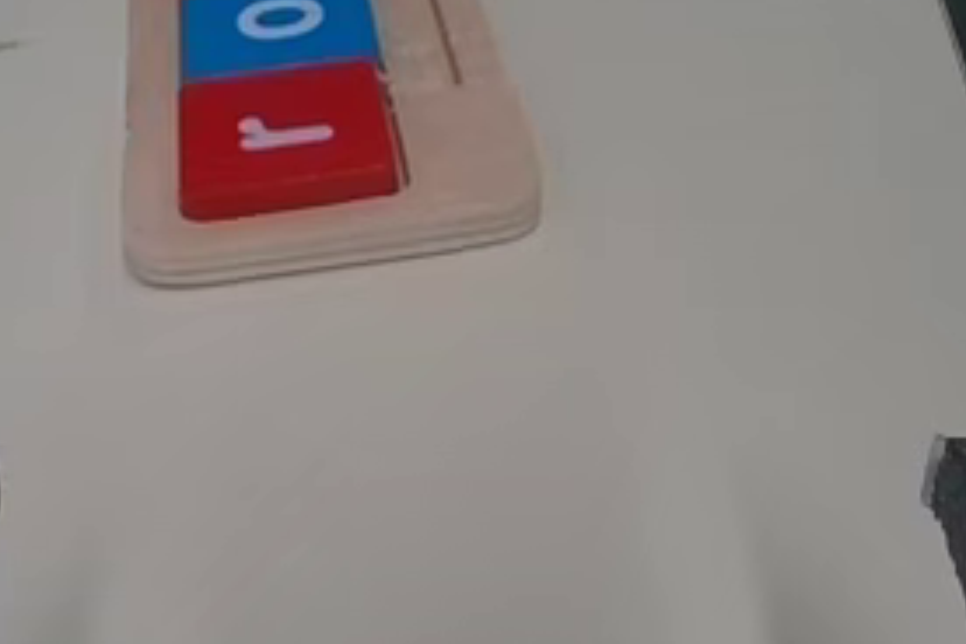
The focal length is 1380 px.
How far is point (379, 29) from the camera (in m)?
0.245
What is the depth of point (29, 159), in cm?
22.7
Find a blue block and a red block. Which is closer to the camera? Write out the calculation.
Blue block: pixel (253, 26), depth ~ 23.8 cm
Red block: pixel (292, 138), depth ~ 21.5 cm
Depths: 21.5 < 23.8
Answer: red block
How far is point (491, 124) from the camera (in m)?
0.223
